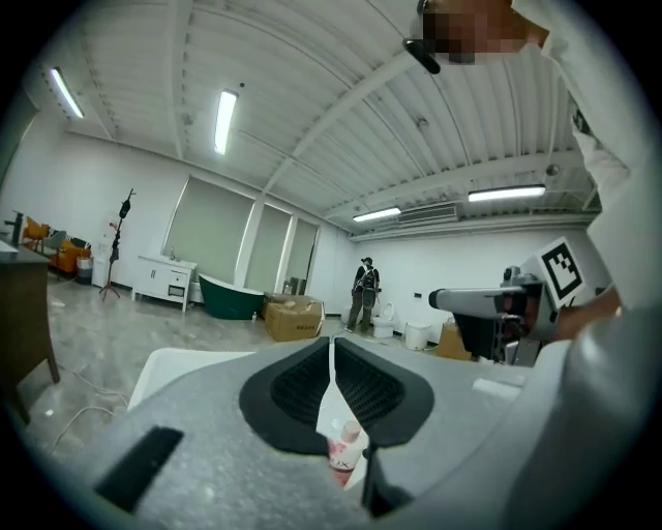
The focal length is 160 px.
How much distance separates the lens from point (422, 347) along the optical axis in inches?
102.27

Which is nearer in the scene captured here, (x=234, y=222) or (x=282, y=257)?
(x=234, y=222)

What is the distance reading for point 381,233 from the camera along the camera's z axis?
4.12 meters

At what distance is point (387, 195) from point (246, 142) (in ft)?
8.71

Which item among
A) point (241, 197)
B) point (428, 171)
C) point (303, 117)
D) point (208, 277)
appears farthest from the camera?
point (241, 197)

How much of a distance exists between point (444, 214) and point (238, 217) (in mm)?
4369

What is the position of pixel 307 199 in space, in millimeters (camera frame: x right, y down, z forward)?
(-602, -1583, 3740)

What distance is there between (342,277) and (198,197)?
14.481 feet

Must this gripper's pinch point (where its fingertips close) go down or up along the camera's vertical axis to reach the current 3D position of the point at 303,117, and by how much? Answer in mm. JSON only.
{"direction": "up", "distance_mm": 1913}

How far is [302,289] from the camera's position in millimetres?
4306

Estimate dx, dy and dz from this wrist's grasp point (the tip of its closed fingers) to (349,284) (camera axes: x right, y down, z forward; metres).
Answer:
(0.568, 0.675, 4.998)

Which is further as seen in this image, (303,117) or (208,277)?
(208,277)

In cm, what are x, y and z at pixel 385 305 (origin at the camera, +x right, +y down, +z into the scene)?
(131.1, 107.1, 363.2)

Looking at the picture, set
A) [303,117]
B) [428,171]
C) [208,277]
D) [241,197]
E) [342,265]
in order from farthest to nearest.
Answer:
[342,265] > [241,197] > [208,277] > [428,171] > [303,117]

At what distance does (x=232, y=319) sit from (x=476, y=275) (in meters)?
4.84

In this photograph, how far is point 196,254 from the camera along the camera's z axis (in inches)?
105.38

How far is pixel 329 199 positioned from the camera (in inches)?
141.98

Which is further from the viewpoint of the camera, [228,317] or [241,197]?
[241,197]

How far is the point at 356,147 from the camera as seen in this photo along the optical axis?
196.1cm

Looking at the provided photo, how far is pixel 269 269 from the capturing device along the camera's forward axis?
3.73 meters

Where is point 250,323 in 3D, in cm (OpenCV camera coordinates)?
(-150.6, 114.4, 261.3)

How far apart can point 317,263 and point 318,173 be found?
8.319 feet

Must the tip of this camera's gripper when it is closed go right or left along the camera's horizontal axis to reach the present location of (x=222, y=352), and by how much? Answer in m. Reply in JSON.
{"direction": "left", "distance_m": 0.566}

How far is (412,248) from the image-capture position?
12.205 feet

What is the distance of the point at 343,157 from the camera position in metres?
2.22

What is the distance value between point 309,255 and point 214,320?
9.346ft

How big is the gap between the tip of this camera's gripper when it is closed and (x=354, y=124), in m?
2.34
